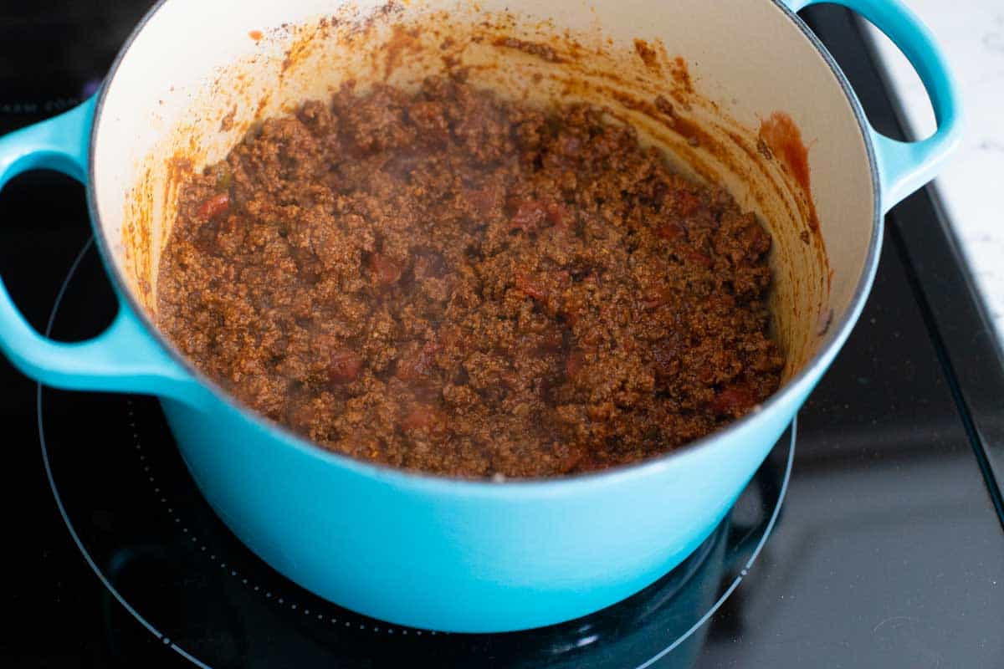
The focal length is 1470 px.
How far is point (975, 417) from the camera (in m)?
0.503
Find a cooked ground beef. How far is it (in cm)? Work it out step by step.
Pixel: (468, 283)
Edges: (167, 247), (765, 323)
Apparent size = √((765 − 167)² + (323 − 247)²) = 603 px
True size ≈ 20.5 cm
Depth = focal length × true size / apparent size = 1470 × 20.5 / 603 = 50.0 cm
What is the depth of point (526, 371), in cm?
48.5
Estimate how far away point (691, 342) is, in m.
0.499
